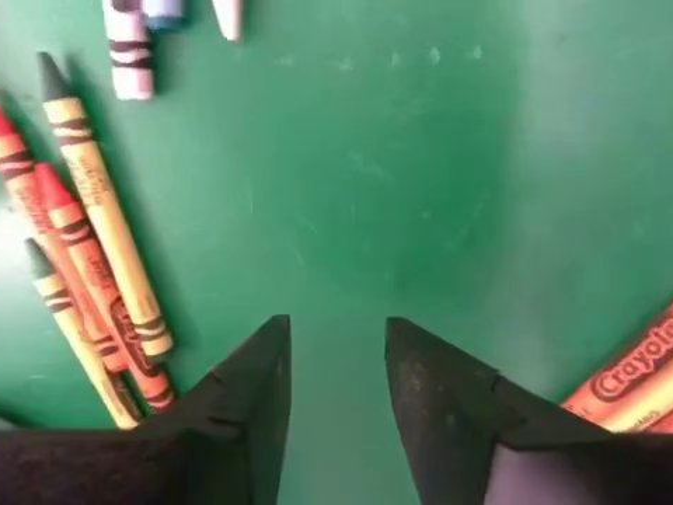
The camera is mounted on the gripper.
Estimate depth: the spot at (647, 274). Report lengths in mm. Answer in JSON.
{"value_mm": 110}
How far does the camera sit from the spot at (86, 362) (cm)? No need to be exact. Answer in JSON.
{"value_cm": 14}
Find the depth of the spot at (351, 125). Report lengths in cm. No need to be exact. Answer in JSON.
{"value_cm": 11}
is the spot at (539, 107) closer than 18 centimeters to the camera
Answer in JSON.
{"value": true}
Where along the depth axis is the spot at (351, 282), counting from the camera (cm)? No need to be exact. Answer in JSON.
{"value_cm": 12}
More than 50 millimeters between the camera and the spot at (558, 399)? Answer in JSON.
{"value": true}
